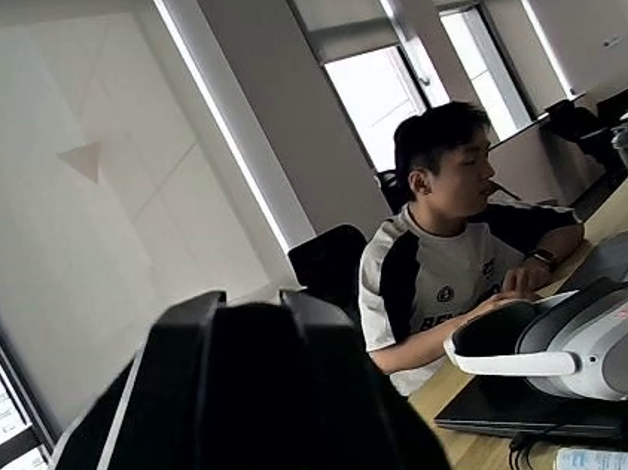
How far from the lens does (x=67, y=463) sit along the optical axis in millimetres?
59

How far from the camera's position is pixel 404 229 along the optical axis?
1134 millimetres

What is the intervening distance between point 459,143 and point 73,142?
1246mm

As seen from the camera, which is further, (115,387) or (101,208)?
(101,208)

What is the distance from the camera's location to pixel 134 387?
0.064 meters

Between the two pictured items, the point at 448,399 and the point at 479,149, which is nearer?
the point at 448,399

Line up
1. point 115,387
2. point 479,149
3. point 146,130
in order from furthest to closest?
point 146,130 > point 479,149 > point 115,387

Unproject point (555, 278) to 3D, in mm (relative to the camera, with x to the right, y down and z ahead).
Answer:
(533, 102, 1090)

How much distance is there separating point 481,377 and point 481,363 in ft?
0.394

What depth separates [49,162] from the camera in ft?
4.752

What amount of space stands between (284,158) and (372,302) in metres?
0.860

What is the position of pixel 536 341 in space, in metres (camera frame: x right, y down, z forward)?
(0.259, 0.127, 0.564)

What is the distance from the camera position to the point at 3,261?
4.184 feet

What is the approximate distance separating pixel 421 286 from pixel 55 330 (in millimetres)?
1096

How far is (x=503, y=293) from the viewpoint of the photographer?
3.385 ft

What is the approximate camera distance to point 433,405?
0.758 meters

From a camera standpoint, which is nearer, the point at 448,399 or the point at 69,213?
the point at 448,399

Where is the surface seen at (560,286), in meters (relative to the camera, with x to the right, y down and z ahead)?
(0.519, 0.114, 1.042)

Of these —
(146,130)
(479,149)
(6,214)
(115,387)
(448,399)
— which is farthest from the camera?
(146,130)

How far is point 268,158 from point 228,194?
0.248 meters

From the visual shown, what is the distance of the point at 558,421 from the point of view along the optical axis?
0.546m

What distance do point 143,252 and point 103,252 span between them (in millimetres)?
142

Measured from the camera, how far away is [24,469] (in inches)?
46.04
